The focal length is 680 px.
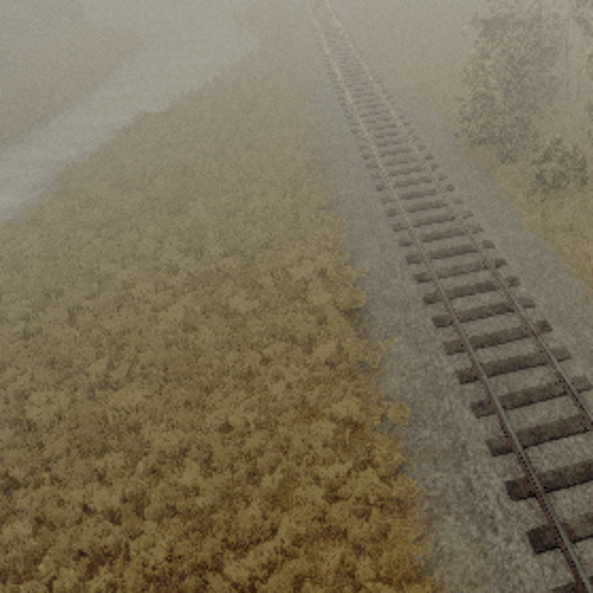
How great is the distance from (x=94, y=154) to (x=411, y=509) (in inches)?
925

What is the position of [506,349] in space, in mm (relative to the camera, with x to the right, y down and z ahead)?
(4677, 1144, 15056)

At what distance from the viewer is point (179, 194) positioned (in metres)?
25.4

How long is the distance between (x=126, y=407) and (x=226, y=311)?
3.94m

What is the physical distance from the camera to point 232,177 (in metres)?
26.4

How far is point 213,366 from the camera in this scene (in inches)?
685

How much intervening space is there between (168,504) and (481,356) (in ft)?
22.1

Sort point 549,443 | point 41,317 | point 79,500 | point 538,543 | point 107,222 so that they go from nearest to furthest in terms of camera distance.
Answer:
point 538,543 < point 549,443 < point 79,500 < point 41,317 < point 107,222

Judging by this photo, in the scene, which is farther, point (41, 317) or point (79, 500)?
point (41, 317)

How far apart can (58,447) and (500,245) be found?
11526mm

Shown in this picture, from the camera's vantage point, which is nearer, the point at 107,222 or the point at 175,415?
the point at 175,415

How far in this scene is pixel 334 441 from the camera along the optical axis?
48.0 feet

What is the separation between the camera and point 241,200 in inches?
981

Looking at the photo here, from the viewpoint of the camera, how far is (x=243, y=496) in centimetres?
1433

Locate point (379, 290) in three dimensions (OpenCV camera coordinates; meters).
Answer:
(2.23, -0.24, 18.16)

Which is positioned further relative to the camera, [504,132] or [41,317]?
[504,132]

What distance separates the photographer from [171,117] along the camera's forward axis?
33831mm

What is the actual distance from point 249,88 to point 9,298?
63.8ft

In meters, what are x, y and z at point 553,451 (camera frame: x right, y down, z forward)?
(4.71, 2.77, 12.60)

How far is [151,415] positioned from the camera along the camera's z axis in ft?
53.2

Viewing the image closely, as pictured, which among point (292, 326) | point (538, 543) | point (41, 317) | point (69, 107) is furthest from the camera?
point (69, 107)
